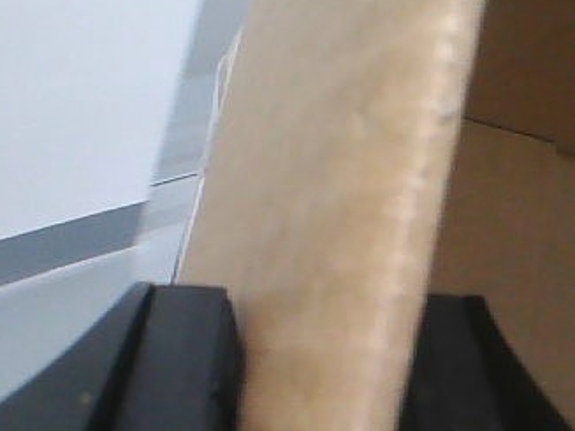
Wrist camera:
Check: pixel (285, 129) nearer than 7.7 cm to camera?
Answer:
no
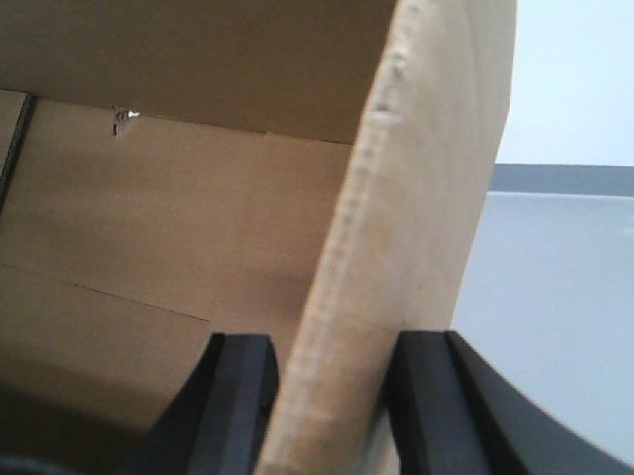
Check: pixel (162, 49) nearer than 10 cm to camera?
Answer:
no
